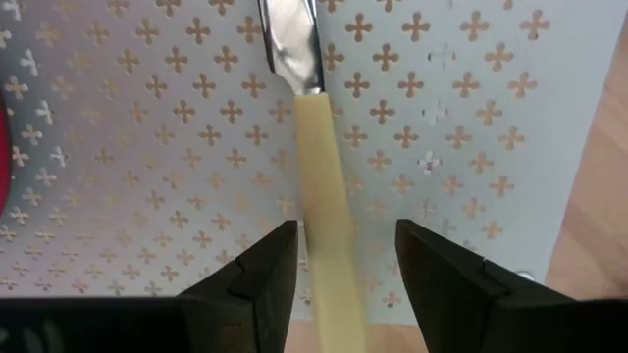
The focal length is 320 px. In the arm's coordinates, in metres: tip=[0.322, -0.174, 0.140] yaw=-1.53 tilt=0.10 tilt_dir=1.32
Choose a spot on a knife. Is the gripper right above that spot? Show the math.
Knife: at (319, 186)
Spot straight below the gripper: (346, 231)
Offset right in the image ≈ -0.009 m
Offset up in the image ≈ 0.016 m
Image right, in the arm's axes = (cos(yaw), sin(yaw)) = (cos(-1.53), sin(-1.53)) = (0.041, -0.999)
Image up, in the arm's axes = (-sin(yaw), cos(yaw)) = (0.999, 0.041)
Move = offset right × image right + offset up × image up = -0.009 × (0.041, -0.999) + 0.016 × (0.999, 0.041) = (0.016, 0.010) m
Goal = tip + move = (0.322, -0.174) + (0.016, 0.010) = (0.338, -0.164) m
Distance to move = √(0.016² + 0.010²) = 0.019 m
Lined up (within 0.02 m)? 0.019 < 0.02, so yes
